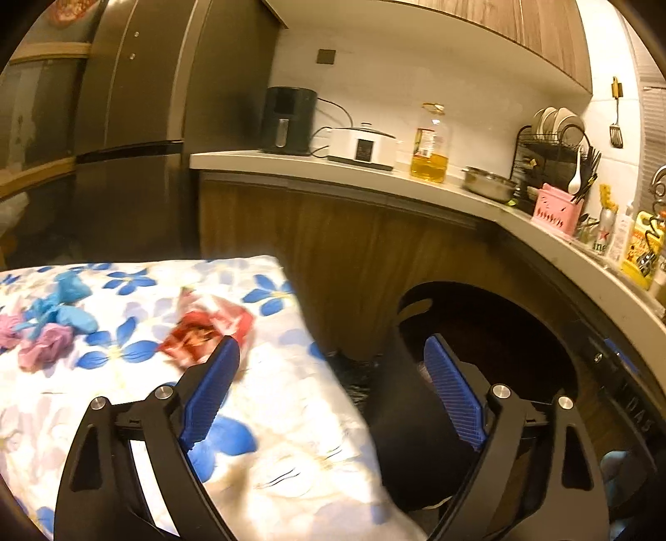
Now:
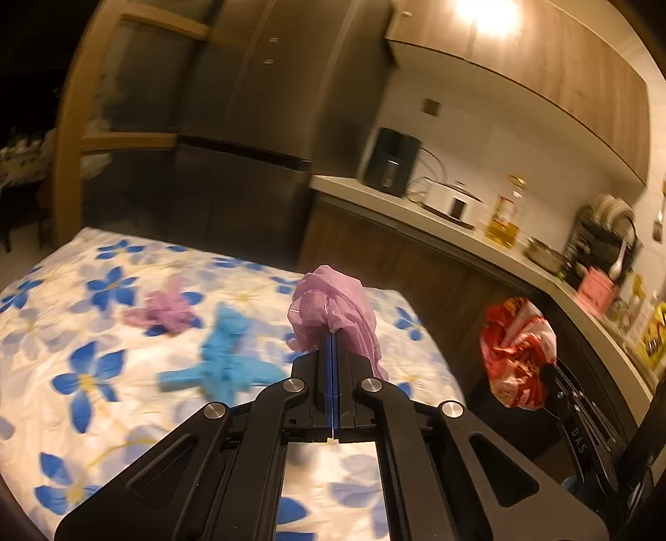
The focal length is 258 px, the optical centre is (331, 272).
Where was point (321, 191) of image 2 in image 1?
[199, 168]
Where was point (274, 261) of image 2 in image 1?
[170, 257]
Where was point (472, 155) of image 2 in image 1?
[380, 95]
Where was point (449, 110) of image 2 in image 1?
[347, 55]
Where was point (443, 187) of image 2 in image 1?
[343, 131]
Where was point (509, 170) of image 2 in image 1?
[427, 102]
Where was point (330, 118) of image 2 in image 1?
[198, 91]
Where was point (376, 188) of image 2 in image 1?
[270, 152]
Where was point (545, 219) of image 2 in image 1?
[480, 146]
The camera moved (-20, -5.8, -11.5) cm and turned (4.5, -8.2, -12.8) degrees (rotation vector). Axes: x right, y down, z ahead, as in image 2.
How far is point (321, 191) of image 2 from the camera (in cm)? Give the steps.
In image 1: (199, 168)
Lens distortion: too large to triangulate
Depth ≈ 90.0 cm
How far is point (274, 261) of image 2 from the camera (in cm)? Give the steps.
In image 1: (170, 257)
Lens distortion: too large to triangulate
Depth ≈ 93.0 cm
